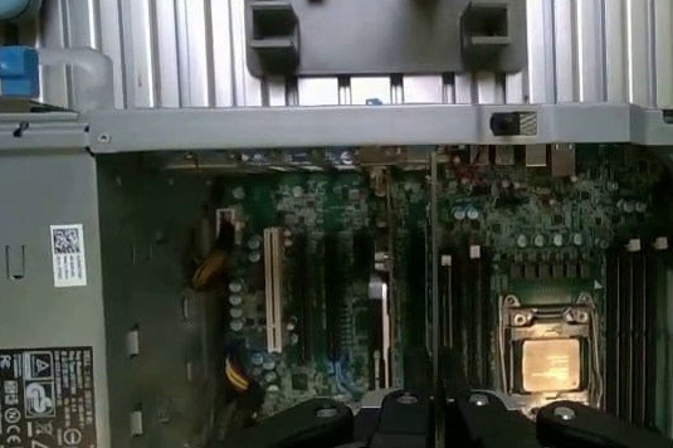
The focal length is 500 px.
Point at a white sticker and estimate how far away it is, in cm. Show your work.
Location: (66, 237)
Endpoints: (66, 225), (71, 286)
Size in the image = sqrt((71 - 66)^2 + (286 - 225)^2) = 61 px
Physical size: about 2.5 cm
Distance = focal length * physical size / size in the image = 500 * 2.5 / 61 = 20.5 cm
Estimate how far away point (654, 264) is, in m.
0.365
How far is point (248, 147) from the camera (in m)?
0.201
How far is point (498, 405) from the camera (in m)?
0.107
